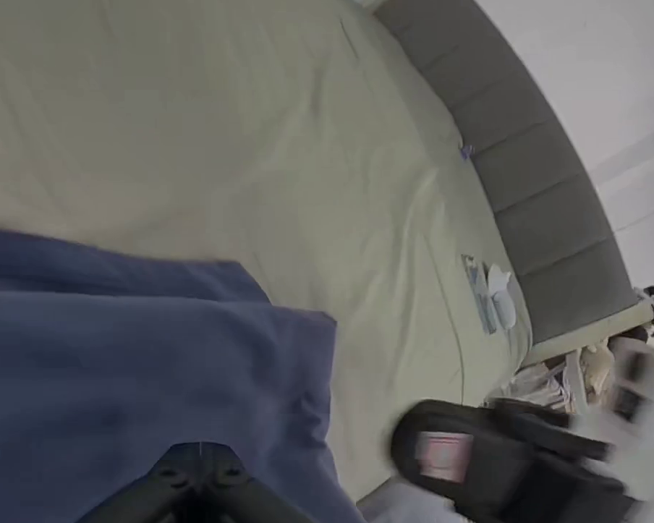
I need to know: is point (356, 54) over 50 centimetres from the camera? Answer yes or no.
yes
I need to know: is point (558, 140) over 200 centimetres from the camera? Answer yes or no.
no
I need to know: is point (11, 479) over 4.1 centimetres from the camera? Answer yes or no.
yes
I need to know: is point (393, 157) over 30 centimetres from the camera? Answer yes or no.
yes
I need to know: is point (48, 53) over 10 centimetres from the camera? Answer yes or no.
yes
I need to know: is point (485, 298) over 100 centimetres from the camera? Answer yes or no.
no
